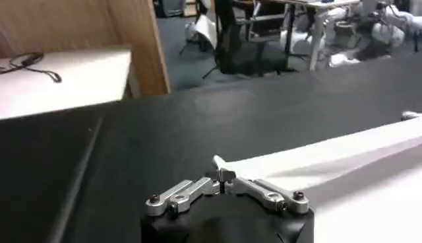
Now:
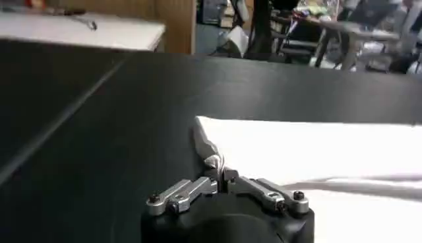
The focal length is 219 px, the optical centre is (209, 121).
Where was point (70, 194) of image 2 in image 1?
out of view
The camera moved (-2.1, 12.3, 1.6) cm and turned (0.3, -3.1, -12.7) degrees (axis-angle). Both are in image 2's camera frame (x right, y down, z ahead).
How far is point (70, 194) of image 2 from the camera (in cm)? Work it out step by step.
In image 1: out of view, so can't triangulate
Depth ≈ 19.4 cm
